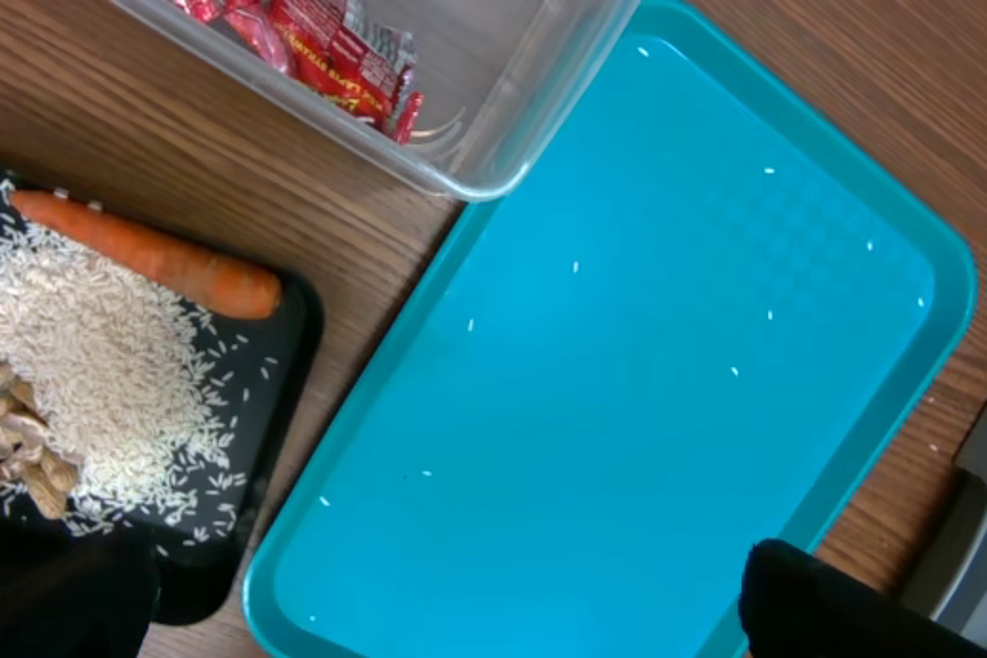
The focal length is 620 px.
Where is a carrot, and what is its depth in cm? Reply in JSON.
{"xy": [227, 284], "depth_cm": 28.6}
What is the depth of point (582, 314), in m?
0.34
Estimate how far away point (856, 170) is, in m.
0.35
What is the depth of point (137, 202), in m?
0.30
